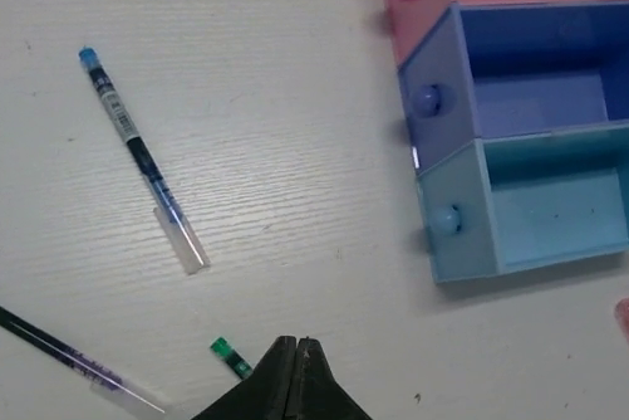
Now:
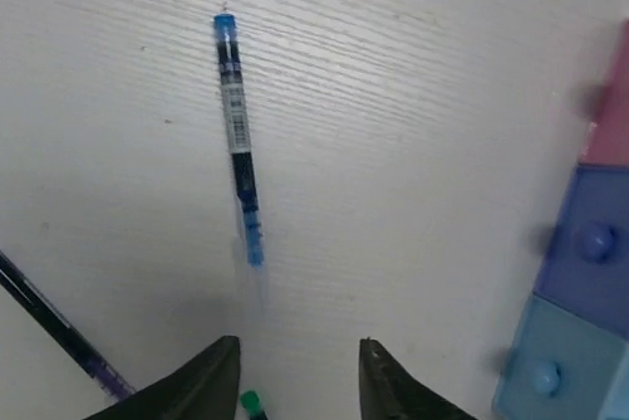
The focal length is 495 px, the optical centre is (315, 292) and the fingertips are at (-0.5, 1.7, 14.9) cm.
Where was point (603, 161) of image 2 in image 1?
[407, 52]
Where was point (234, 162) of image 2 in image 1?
[130, 149]
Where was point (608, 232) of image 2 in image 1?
[431, 87]
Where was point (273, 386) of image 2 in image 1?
[236, 327]
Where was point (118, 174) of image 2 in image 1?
[43, 190]
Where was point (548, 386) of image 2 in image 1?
[452, 223]
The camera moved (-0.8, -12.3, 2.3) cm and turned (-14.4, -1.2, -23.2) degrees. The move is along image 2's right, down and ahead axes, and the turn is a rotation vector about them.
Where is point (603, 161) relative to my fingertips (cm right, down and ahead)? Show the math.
Same point in image 1: (407, 52)
Lens distortion: small
With the camera's turn undone = (407, 52) rotated by (14.4, 1.2, 23.2) degrees = (563, -53)
Disparity in y = -53 - 161 = -214 px
Pixels from centre = -53 - 292 = -345 px
Depth = (focal length * move down - pixels from centre * move ahead) / disparity = (495 * (-12.3) - (-345) * 2.3) / (-214) = (-6088.5 - (-793.5)) / (-214) = -5295 / (-214) = 24.7 cm
Right of the camera ≈ 14.5 cm
Down from the camera ≈ -6.6 cm
Offset = (right, down, depth) - fingertips = (14.5, -6.6, 24.7) - (-0.5, 1.7, 14.9) = (15.0, -8.3, 9.8) cm
Would closing now pinch that exact spot? no
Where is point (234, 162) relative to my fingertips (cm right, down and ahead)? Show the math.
Same point in image 1: (130, 149)
Lens distortion: small
With the camera's turn undone = (130, 149) rotated by (14.4, 1.2, 23.2) degrees = (225, -66)
Disparity in y = -66 - 162 = -228 px
Pixels from centre = -66 - 292 = -358 px
Depth = (focal length * move down - pixels from centre * move ahead) / disparity = (495 * (-12.3) - (-358) * 2.3) / (-228) = (-6088.5 - (-823.4)) / (-228) = -5265.1 / (-228) = 23.1 cm
Right of the camera = (x - centre x) * depth / focal length = (234 - 315) * 23.1 / 495 = -3.8 cm
Down from the camera = (y - centre y) * depth / focal length = (162 - 292) * 23.1 / 495 = -6.1 cm
Offset = (right, down, depth) - fingertips = (-3.8, -6.1, 23.1) - (-0.5, 1.7, 14.9) = (-3.3, -7.8, 8.2) cm
Would closing now pinch that exact spot? no
